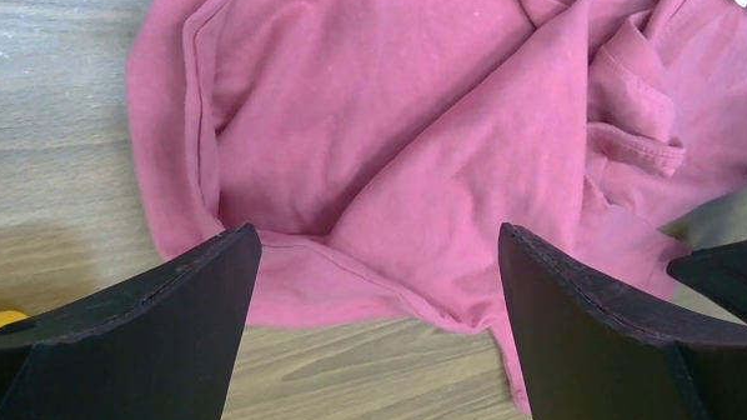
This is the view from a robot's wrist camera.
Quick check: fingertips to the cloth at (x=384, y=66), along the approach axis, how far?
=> ~128 mm.
